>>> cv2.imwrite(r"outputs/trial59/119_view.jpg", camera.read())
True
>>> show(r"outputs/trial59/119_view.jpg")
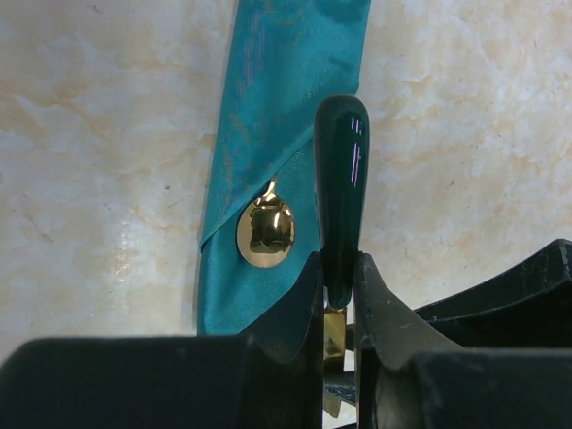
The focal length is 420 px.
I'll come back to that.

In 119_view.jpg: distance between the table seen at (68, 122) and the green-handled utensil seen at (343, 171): 17 cm.
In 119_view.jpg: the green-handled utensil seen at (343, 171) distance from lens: 12 cm.
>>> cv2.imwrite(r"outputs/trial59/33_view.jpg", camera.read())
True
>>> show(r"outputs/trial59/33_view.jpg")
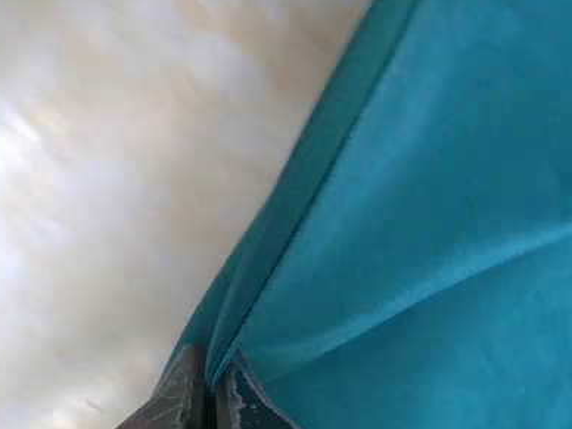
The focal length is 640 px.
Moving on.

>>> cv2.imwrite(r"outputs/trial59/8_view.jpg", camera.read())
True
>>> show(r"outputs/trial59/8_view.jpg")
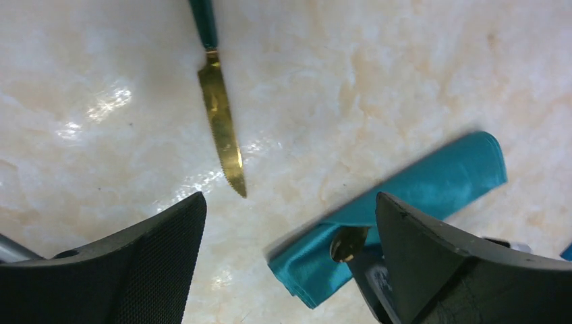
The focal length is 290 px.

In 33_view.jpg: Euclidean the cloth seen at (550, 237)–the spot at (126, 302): 15 cm.
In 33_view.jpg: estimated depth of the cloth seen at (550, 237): 23 cm.
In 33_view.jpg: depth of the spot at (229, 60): 23 cm.
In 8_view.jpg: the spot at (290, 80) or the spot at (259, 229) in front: The spot at (290, 80).
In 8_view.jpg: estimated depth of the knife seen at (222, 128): 20 cm.
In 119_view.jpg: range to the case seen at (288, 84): 25 cm.
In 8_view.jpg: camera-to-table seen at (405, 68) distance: 23 cm.
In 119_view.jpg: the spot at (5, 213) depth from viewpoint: 24 cm.
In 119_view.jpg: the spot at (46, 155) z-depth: 23 cm.
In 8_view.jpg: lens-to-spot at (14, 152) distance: 17 cm.
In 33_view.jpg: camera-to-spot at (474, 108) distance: 24 cm.
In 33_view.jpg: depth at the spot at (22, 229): 21 cm.
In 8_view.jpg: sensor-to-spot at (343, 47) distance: 21 cm.
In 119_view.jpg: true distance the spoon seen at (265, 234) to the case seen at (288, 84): 10 cm.
